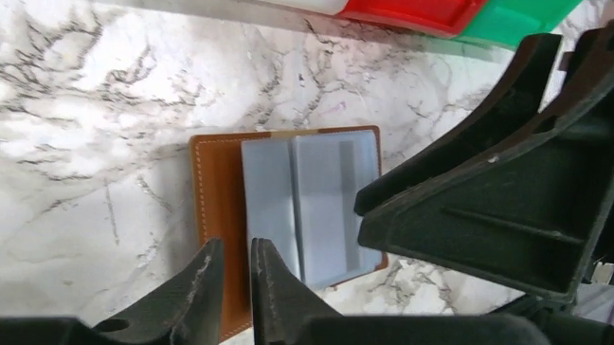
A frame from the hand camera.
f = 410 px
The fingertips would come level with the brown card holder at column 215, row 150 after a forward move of 7 cm.
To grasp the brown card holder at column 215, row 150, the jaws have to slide left.
